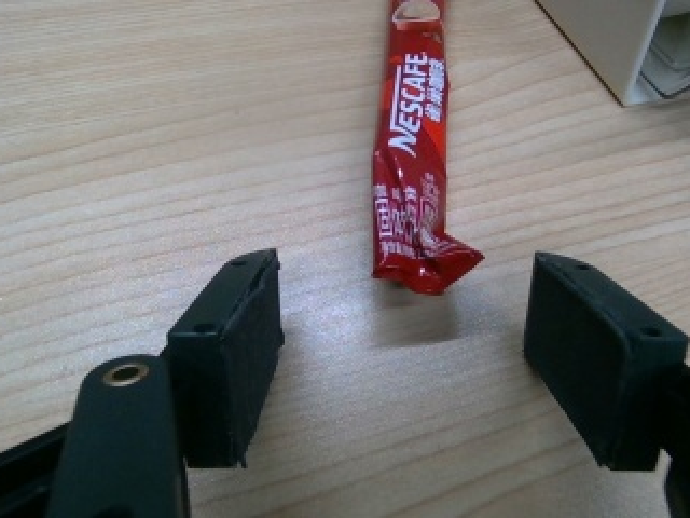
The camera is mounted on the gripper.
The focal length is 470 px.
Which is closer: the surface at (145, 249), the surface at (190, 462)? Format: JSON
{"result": "surface at (190, 462)"}
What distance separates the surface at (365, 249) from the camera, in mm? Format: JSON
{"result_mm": 122}
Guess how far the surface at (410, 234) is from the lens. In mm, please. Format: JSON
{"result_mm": 108}
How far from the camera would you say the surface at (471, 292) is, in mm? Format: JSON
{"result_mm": 116}
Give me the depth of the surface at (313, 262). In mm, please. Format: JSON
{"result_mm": 121}
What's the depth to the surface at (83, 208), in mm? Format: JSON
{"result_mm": 130}
